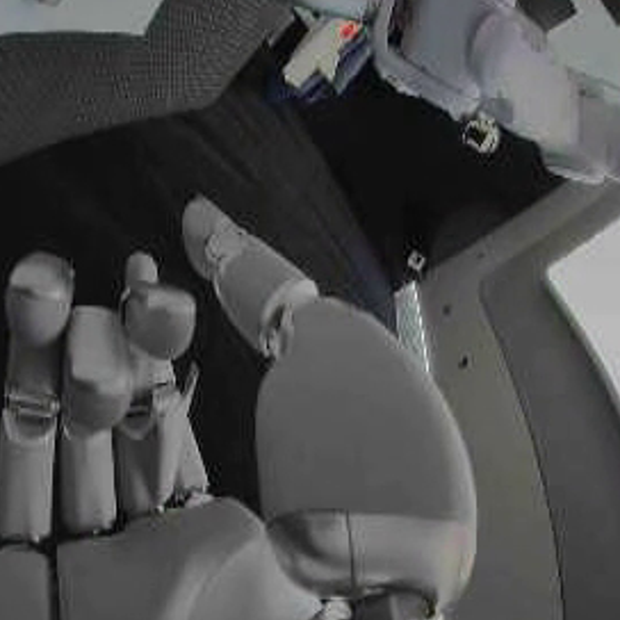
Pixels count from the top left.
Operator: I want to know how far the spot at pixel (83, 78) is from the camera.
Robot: 23.8 centimeters
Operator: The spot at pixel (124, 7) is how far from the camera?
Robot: 20.9 centimeters
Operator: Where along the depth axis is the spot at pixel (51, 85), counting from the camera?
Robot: 20.1 centimeters
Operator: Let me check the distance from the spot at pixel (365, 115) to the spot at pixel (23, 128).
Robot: 266.3 centimeters
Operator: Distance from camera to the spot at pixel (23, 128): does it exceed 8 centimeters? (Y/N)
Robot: Y
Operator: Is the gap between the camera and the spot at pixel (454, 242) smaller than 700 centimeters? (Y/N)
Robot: Y
